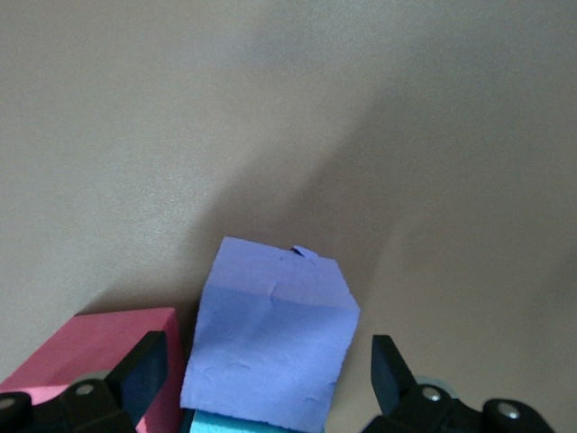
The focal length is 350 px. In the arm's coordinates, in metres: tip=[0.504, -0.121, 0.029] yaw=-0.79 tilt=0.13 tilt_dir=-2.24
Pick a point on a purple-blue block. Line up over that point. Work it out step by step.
Purple-blue block: pixel (279, 313)
Where the gripper would land: (269, 352)
Offset right in the picture ≈ 0.006 m
Offset up in the picture ≈ 0.032 m
Picture right, in the arm's axes = (cos(yaw), sin(yaw)) = (cos(-0.79), sin(-0.79)) = (0.704, -0.710)
Picture up, in the arm's axes = (-sin(yaw), cos(yaw)) = (0.710, 0.704)
Move = offset right × picture right + offset up × picture up = 0.006 × (0.704, -0.710) + 0.032 × (0.710, 0.704) = (0.027, 0.018) m
Target = tip + move = (0.504, -0.121) + (0.027, 0.018) = (0.531, -0.103) m
Distance to move = √(0.027² + 0.018²) = 0.032 m
Lined up before moving (within 0.02 m)? 0.032 ≥ 0.02, so no
